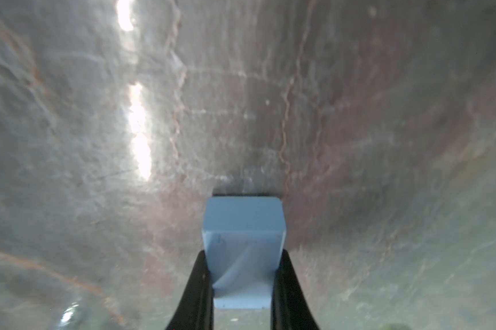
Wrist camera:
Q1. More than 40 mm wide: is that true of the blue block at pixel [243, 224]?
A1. no

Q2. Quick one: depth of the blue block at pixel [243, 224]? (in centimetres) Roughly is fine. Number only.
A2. 7

